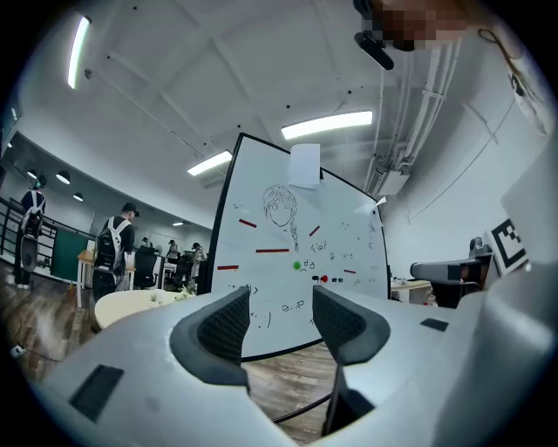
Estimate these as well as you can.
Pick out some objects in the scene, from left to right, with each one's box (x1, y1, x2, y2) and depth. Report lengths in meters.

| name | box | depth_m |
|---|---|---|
| black office chair | [172, 261, 193, 290] | 2.721 |
| fluorescent ceiling light | [187, 151, 232, 175] | 2.044 |
| whiteboard | [208, 134, 389, 359] | 0.481 |
| fluorescent ceiling light | [282, 111, 372, 140] | 1.290 |

